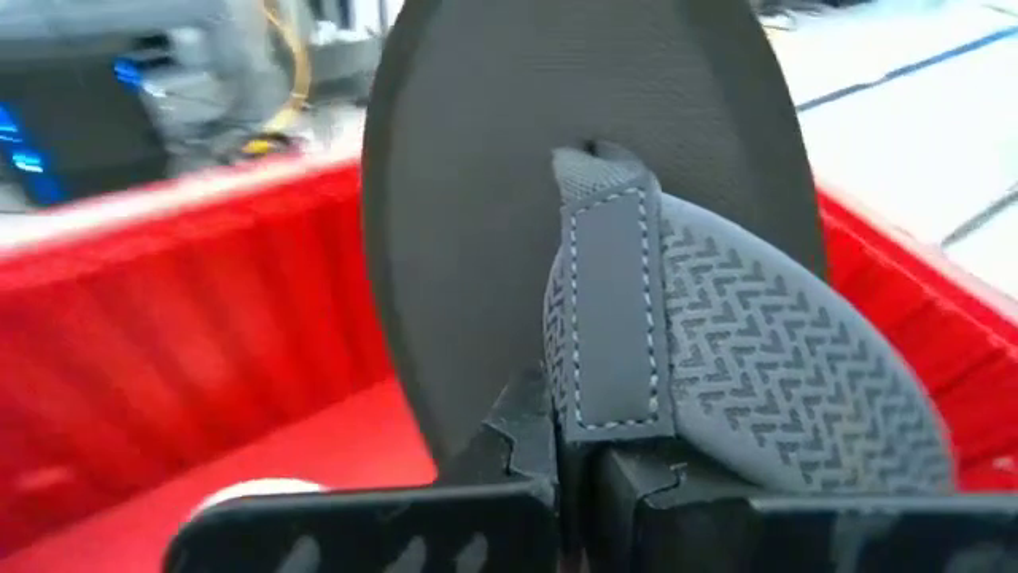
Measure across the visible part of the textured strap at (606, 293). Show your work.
True size ≈ 1.5 cm
Opposite edges: (565, 296), (661, 290)
Size in the image = √((661 − 565)² + (296 − 290)²) = 96 px
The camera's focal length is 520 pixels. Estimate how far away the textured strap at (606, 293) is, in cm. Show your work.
Depth = focal length × true size / size in the image = 520 × 1.5 / 96 = 8.1 cm
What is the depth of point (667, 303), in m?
0.079
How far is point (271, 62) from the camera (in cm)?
247.6
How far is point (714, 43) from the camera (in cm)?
10.6
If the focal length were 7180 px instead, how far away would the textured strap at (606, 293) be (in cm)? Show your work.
Depth = focal length × true size / size in the image = 7180 × 1.5 / 96 = 112.2 cm
